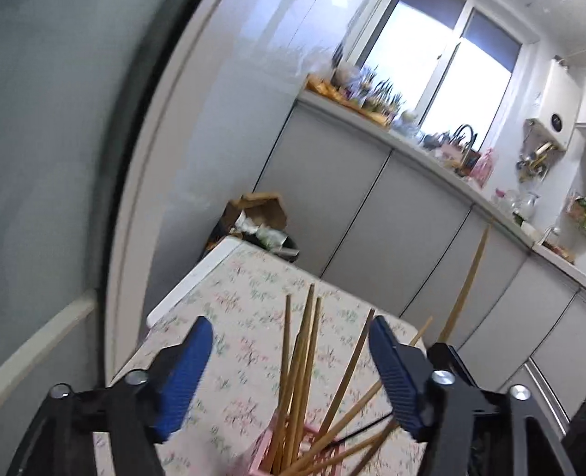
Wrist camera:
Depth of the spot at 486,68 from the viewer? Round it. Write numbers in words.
Fifty-two inches
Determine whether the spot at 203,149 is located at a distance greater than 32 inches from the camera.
No
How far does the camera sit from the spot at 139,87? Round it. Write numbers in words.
Six inches
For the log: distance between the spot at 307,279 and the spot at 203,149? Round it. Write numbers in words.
Sixteen inches
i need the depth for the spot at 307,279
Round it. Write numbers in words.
Twenty-eight inches
